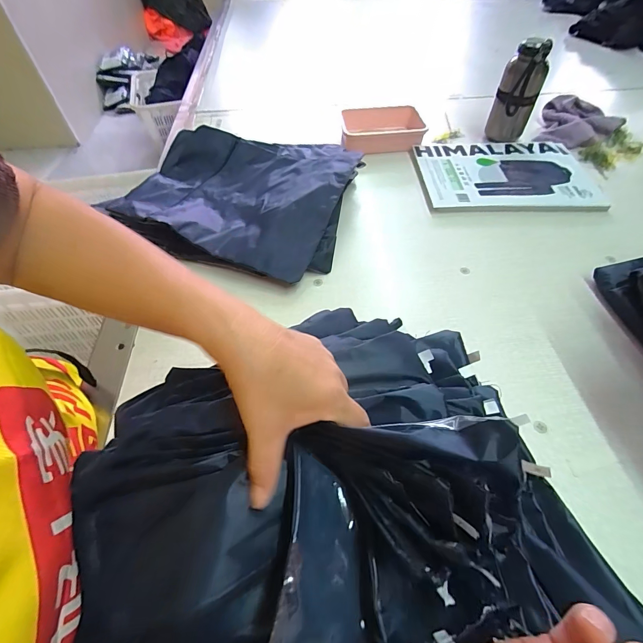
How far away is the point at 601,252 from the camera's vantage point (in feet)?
1.779

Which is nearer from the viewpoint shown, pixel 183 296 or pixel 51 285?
pixel 183 296

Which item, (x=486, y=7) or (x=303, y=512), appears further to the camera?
(x=486, y=7)

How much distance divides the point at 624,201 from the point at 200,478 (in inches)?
31.31

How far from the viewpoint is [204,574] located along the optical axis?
0.222 metres

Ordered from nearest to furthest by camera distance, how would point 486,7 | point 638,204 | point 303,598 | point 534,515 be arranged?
point 303,598
point 534,515
point 638,204
point 486,7

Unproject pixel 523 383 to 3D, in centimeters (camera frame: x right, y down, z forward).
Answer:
(23.4, 7.1, 40.4)

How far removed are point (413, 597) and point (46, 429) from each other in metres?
0.260

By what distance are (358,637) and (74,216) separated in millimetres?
345

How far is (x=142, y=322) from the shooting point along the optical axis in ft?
0.878

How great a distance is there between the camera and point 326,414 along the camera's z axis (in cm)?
23.7

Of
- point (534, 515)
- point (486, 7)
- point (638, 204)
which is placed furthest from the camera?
point (486, 7)

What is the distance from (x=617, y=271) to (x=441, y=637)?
1.633 feet

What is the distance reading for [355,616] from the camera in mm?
229

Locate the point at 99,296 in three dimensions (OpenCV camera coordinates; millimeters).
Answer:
(-171, -19, 269)

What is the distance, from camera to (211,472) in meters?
0.250

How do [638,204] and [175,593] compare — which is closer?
[175,593]

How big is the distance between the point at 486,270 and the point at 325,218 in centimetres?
25.1

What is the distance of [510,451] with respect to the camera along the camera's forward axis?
204 millimetres

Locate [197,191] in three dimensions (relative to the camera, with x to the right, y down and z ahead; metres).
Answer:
(-0.212, -0.223, 0.597)

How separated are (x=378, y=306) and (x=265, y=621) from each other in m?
0.362

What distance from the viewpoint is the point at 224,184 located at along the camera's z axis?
615mm

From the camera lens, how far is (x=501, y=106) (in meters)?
0.721
